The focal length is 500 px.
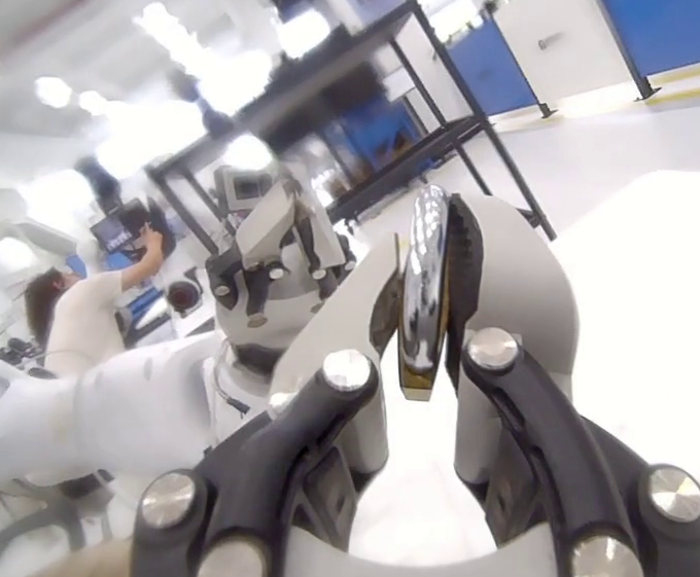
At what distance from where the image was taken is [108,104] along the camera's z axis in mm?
6361

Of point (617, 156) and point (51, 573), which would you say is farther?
point (617, 156)

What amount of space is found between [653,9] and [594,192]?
3.596 feet

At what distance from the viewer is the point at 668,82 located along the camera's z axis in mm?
2545

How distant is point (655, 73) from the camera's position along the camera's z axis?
2.52m

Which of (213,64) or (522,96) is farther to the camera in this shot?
(213,64)

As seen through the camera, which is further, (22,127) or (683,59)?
(22,127)

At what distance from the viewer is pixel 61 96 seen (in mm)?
5951

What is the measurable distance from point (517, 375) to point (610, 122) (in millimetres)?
3241

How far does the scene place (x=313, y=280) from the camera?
0.996ft

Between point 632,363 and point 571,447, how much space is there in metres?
0.40

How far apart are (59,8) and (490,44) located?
4.30 metres

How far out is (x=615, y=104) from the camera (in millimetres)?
2853

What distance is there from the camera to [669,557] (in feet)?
0.21

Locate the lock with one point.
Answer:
[415,298]

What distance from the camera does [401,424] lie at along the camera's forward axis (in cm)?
58.1

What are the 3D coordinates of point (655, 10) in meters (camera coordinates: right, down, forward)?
(1.580, -1.456, 2.231)

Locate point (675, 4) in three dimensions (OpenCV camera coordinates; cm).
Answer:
(161.4, -142.4, 210.6)
